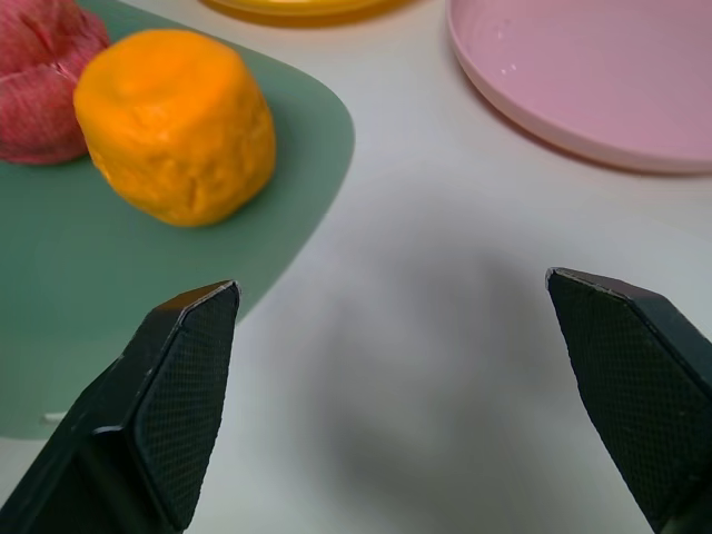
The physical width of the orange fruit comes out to 64 mm.
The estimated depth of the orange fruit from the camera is 135 mm.
